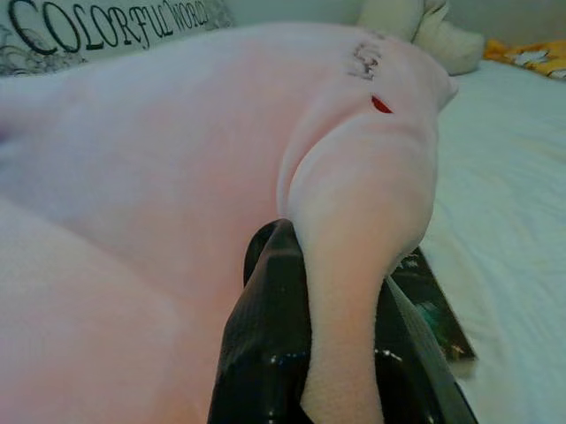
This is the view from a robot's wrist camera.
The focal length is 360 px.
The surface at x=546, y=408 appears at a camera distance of 0.267 metres.
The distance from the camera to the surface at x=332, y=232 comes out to 0.068 metres.
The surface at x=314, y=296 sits 0.061 metres from the camera.
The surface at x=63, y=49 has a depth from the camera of 0.438 metres.
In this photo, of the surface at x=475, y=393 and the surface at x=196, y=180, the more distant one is the surface at x=475, y=393.
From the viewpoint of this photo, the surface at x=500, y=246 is 0.426 metres away.
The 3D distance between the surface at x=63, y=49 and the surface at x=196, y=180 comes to 0.436 metres.
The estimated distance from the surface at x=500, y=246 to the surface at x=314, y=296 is 0.446 metres.
